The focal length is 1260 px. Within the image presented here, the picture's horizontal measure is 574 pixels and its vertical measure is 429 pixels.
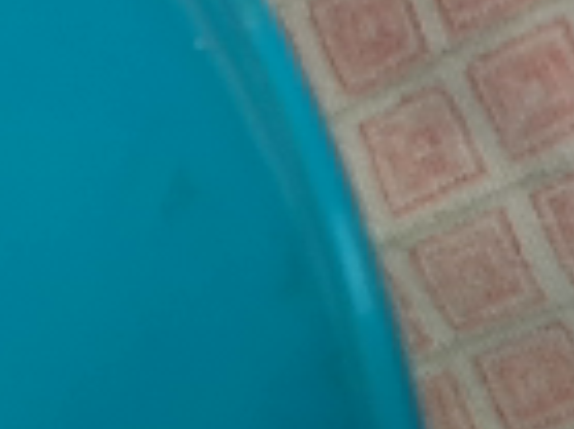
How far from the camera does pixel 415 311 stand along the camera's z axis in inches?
8.37

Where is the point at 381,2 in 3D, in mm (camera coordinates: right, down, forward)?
(15, -34, 207)

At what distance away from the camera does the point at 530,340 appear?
0.208 meters

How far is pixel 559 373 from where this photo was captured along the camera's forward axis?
20.9 centimetres

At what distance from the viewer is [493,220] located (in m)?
0.204

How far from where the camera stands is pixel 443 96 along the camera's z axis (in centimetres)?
20.5

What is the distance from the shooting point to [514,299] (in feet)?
0.679

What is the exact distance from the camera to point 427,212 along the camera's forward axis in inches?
8.20

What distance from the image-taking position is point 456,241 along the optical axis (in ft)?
0.680

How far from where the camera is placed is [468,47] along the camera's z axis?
0.202 meters

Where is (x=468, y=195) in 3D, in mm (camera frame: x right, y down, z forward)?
(30, -3, 206)
